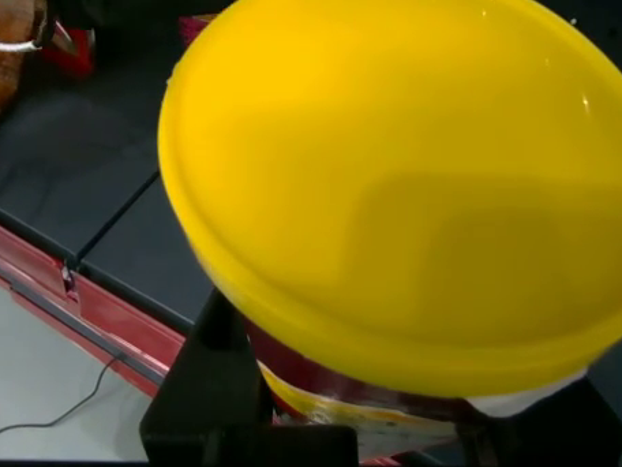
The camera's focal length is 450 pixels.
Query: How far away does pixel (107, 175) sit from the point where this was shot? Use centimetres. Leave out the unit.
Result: 37.8
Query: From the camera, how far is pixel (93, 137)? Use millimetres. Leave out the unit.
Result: 406
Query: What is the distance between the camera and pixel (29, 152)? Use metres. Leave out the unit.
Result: 0.403
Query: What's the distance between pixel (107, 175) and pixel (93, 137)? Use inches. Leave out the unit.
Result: 2.1
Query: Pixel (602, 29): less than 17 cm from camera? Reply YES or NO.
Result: NO
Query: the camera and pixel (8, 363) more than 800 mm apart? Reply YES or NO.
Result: YES
